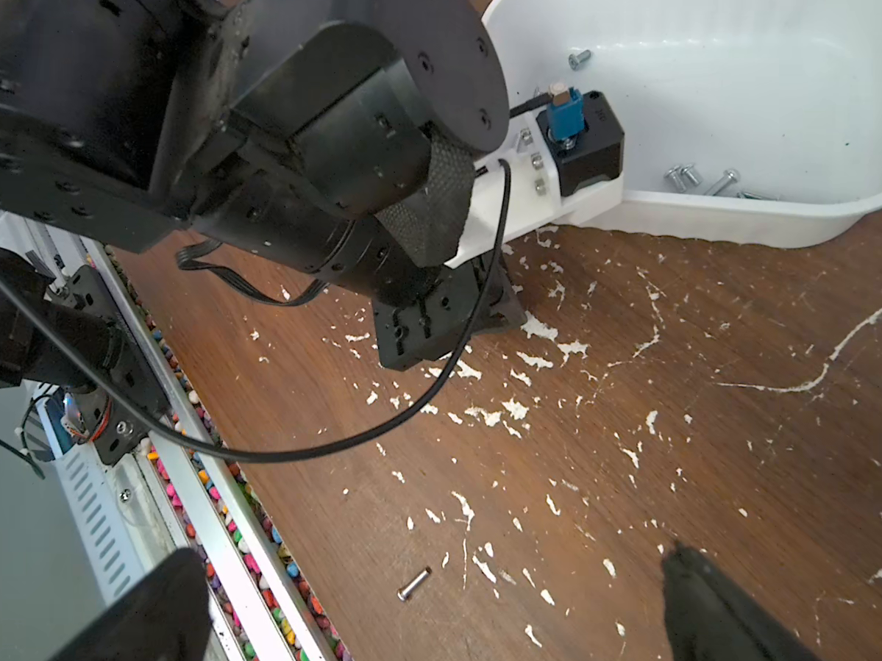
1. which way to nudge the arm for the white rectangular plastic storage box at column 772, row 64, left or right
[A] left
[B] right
B
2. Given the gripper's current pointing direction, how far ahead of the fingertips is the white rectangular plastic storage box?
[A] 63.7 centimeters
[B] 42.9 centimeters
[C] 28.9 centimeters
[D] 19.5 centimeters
C
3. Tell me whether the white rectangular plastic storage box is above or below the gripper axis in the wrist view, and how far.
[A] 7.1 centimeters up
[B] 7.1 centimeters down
A
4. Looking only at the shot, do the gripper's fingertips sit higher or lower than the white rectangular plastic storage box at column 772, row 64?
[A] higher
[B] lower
B
